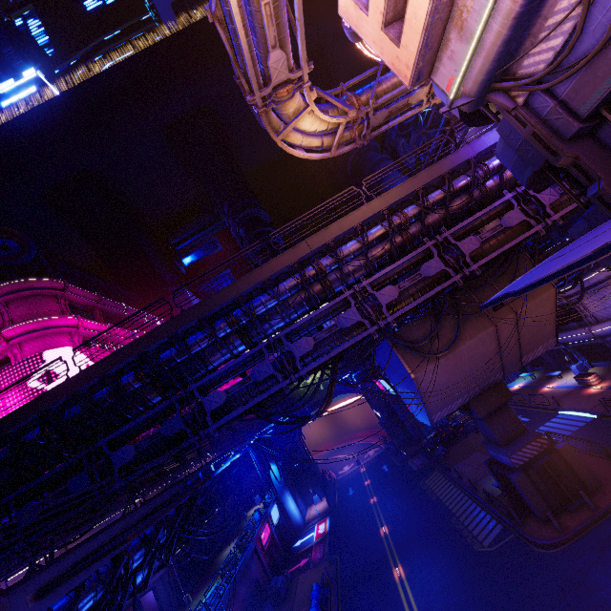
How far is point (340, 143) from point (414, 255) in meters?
7.94

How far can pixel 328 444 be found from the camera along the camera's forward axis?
76.6 meters

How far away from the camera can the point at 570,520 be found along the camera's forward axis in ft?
55.4

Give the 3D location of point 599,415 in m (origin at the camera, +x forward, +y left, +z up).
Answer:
(24.34, -23.39, -8.79)

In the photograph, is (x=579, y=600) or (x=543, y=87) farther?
(x=579, y=600)

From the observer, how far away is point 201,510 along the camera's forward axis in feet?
49.2

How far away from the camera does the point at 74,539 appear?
14.5m

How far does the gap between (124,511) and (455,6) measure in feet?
71.5

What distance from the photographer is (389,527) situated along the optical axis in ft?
89.6

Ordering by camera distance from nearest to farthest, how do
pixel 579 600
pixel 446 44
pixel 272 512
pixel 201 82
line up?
pixel 446 44 < pixel 579 600 < pixel 272 512 < pixel 201 82

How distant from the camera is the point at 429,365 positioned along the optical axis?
693 inches

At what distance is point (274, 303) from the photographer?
15.1 m

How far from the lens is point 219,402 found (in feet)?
48.4

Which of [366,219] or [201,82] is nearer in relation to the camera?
[366,219]

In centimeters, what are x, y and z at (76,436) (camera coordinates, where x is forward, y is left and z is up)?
(1518, 1136, -652)

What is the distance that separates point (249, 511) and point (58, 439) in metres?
35.0

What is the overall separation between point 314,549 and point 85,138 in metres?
69.6

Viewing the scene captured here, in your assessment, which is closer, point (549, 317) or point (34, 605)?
point (34, 605)

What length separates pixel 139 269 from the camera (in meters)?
62.1

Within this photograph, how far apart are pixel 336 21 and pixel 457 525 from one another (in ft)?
254

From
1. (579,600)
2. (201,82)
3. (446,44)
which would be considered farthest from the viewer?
(201,82)

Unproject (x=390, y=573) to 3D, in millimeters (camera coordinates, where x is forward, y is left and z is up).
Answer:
(21609, -6044, -18942)

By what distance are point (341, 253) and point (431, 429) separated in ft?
115
